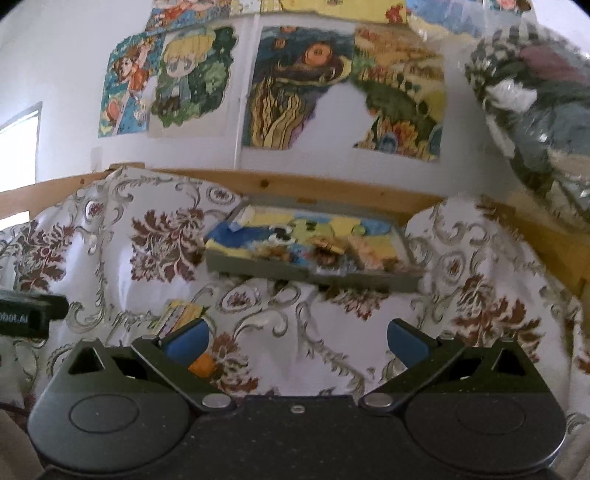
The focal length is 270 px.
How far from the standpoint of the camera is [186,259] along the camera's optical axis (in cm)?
45.5

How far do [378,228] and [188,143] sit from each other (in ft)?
1.854

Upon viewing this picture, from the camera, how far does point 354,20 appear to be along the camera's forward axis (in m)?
0.544

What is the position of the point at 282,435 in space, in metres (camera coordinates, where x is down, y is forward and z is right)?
(0.035, 0.046, -0.003)

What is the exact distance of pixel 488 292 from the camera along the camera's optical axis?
315 millimetres

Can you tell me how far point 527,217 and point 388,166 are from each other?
0.400 metres

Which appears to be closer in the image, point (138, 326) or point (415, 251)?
point (138, 326)

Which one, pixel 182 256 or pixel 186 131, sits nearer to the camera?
pixel 182 256

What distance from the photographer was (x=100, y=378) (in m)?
0.054

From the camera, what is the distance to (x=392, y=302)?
1.312ft

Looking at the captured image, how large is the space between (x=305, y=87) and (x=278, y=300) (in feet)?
1.822

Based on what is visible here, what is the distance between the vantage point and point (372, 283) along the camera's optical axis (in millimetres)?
421

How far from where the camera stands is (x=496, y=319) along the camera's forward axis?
298 mm

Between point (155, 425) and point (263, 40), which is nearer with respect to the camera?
point (155, 425)

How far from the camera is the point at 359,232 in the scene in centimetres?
60.6

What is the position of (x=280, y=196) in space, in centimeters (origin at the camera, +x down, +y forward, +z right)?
(-14.2, 65.9, -4.4)

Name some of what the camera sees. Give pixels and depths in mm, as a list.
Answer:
- wooden rail (295,185): 649 mm

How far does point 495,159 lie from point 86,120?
1.374 meters
